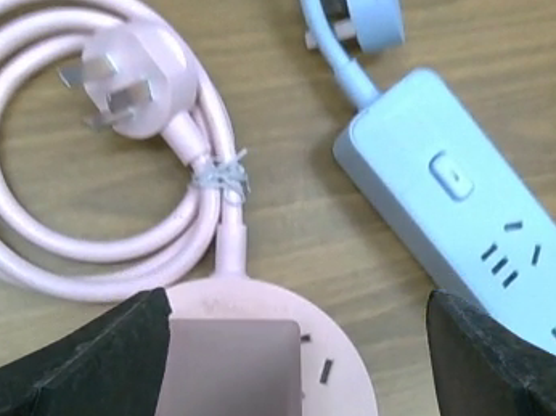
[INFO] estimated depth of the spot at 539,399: 7.8 centimetres.
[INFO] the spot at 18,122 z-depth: 22.1 centimetres.
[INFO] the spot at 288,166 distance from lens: 23.8 centimetres.
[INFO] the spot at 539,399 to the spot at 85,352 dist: 7.0 centimetres.
